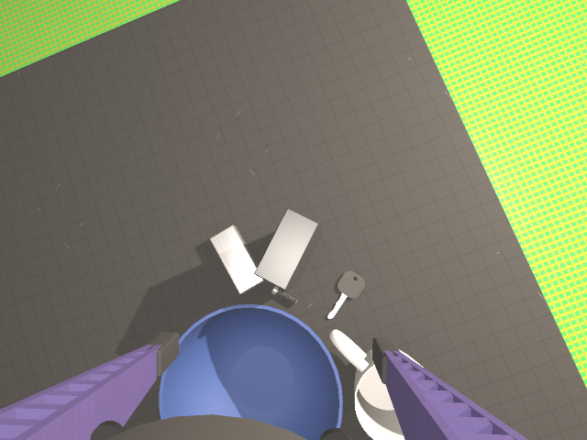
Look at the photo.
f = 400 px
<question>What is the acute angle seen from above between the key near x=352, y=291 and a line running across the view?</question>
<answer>Approximately 56 deg.</answer>
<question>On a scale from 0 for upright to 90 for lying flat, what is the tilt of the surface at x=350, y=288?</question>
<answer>Approximately 90 deg.</answer>
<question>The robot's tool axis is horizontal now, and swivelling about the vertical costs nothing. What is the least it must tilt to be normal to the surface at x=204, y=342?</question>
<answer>Approximately 29 deg.</answer>
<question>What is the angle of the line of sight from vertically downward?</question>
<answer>Approximately 9 deg.</answer>
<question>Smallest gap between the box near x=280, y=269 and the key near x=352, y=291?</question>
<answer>Approximately 3.7 cm.</answer>
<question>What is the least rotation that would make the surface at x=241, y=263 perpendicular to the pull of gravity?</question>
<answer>Approximately 0 deg.</answer>
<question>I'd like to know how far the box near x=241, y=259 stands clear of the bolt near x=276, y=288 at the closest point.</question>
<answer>Approximately 1.2 cm.</answer>
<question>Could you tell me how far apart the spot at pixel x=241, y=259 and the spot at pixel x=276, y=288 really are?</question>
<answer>Approximately 4.7 cm.</answer>
